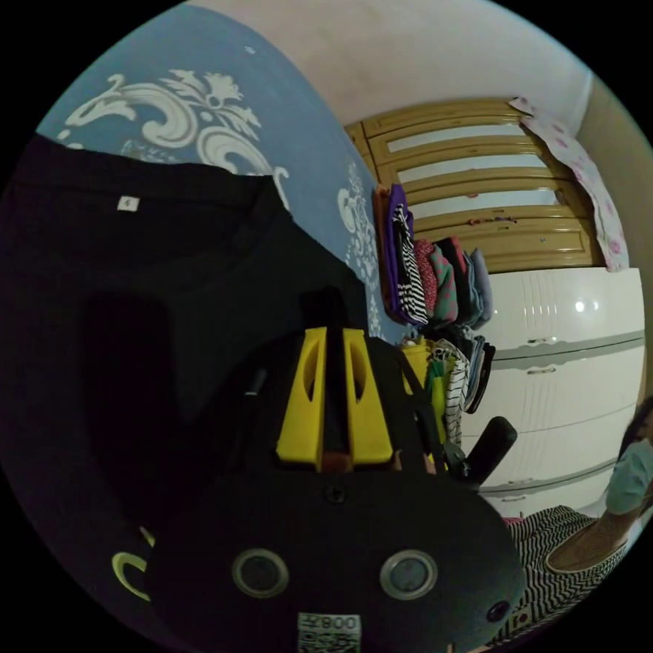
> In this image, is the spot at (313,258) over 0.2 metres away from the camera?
Yes
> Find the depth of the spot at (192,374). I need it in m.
Approx. 0.116 metres
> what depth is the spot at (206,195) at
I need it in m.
Approx. 0.129 metres
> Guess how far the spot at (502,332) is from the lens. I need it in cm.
Approx. 109.4 centimetres
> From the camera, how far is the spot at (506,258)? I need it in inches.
Approx. 43.5 inches
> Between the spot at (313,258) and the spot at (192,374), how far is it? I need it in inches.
Approx. 7.5 inches
